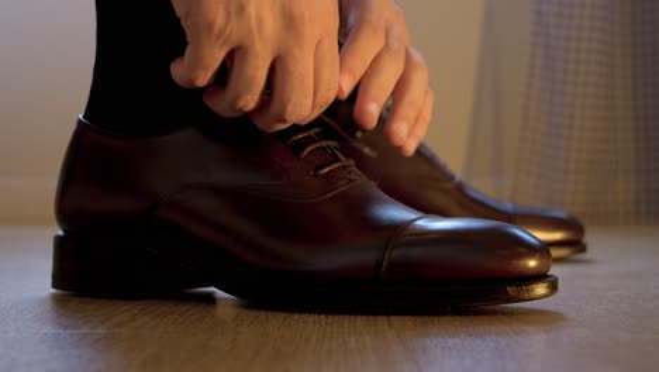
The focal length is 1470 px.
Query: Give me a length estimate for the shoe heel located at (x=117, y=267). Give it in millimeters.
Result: Approx. 97 millimeters
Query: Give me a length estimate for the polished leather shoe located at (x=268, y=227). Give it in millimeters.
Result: Approx. 296 millimeters
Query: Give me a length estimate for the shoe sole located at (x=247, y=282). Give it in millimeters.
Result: Approx. 299 millimeters
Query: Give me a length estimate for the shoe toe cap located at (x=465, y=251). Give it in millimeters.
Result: Approx. 90 millimeters
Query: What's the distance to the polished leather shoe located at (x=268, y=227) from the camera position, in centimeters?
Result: Approx. 84.9 centimeters
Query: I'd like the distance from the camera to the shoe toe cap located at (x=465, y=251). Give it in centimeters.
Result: Approx. 81.1 centimeters
